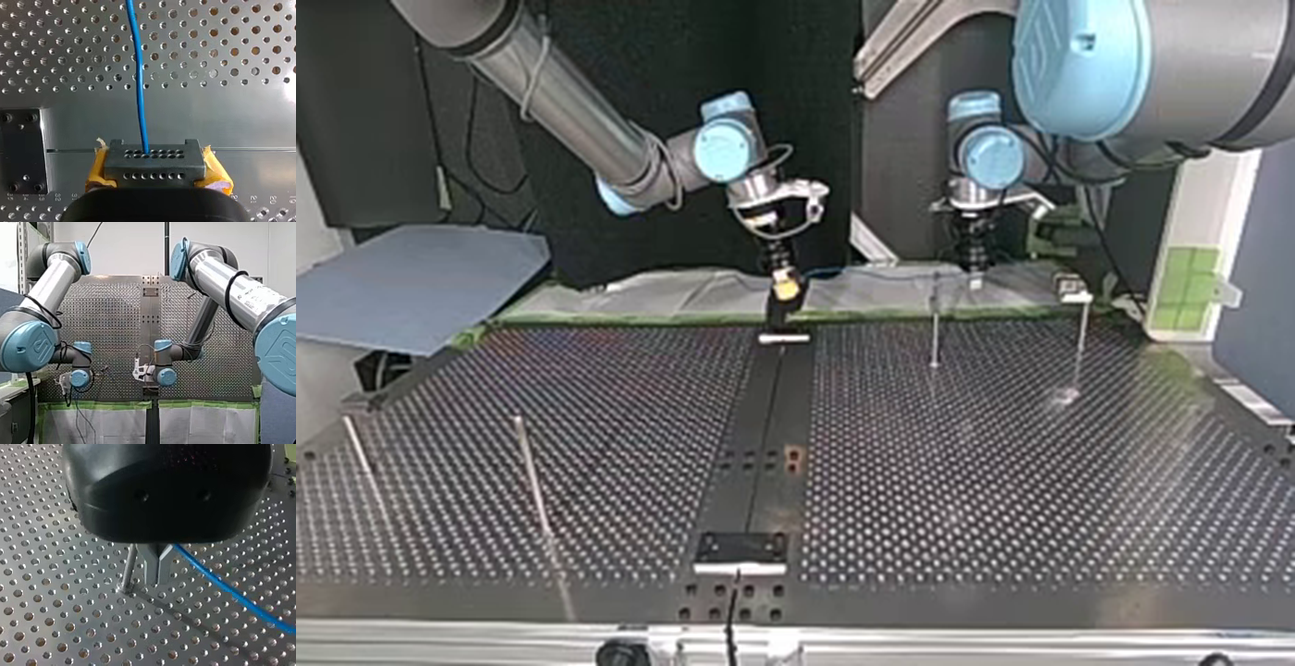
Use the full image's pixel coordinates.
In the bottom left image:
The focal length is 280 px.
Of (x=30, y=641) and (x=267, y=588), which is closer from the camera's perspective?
(x=30, y=641)

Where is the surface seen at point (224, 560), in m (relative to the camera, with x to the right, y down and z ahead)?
(0.093, 0.007, 0.348)

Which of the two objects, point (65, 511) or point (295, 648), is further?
point (65, 511)

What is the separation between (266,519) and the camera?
40.5 cm

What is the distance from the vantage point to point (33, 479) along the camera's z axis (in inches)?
14.59

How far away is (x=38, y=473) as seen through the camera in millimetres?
379

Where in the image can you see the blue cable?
[236, 591]

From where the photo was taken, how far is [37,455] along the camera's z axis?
40.0cm

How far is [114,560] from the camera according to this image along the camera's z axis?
1.040 feet

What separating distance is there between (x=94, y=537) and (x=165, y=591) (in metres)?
0.106

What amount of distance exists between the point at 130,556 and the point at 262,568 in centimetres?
18.3

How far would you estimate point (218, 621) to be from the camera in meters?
0.295

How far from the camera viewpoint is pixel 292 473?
1.598 ft

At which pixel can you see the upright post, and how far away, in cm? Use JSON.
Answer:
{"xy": [129, 565], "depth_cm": 26.3}

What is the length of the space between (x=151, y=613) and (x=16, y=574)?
5.68 inches

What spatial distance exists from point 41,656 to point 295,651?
0.811 feet

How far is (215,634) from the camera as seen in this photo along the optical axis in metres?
0.285

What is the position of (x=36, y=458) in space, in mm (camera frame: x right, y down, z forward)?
(-158, -137, 397)

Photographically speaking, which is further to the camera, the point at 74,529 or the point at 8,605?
the point at 74,529
